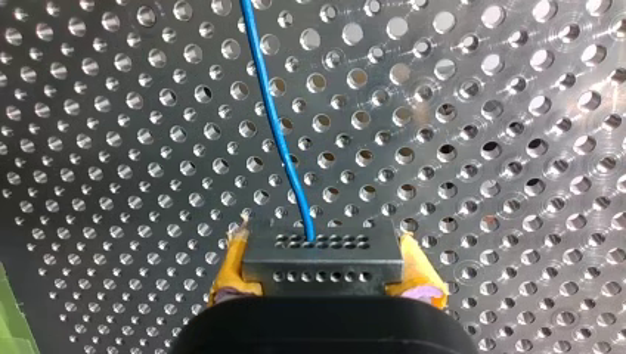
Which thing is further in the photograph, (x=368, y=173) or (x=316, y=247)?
(x=368, y=173)

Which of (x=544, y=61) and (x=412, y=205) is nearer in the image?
(x=544, y=61)

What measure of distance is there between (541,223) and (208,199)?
179 mm

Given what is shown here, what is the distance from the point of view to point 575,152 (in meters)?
0.21

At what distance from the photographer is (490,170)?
0.716ft

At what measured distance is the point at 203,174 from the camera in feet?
0.82

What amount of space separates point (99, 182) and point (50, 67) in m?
0.07

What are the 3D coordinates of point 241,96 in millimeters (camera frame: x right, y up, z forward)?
(-38, 48, 228)

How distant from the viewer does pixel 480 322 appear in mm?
257

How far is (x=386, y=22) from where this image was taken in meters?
0.20

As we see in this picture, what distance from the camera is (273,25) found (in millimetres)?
209

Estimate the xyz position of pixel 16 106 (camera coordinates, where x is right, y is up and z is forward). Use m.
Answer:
(-0.171, 0.047, 0.256)

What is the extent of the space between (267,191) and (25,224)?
0.564ft

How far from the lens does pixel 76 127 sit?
0.832 feet

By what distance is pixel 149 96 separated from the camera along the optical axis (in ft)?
0.78

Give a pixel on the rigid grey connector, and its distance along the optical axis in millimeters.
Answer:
[325,272], 111 millimeters

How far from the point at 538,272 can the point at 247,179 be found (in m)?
0.16

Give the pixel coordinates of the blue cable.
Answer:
[276,124]

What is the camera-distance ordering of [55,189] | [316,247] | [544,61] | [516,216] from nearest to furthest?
[316,247], [544,61], [516,216], [55,189]
